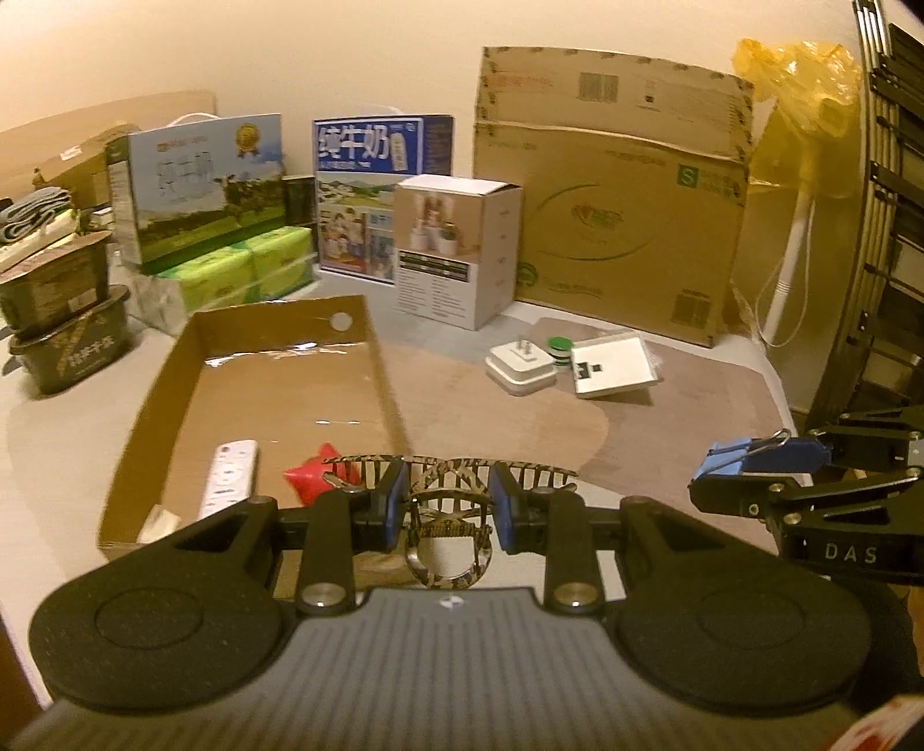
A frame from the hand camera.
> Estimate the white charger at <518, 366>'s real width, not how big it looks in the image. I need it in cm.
approximately 7.0cm
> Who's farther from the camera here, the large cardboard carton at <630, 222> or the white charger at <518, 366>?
the large cardboard carton
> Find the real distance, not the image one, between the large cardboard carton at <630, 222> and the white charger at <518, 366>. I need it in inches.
approximately 10.8in
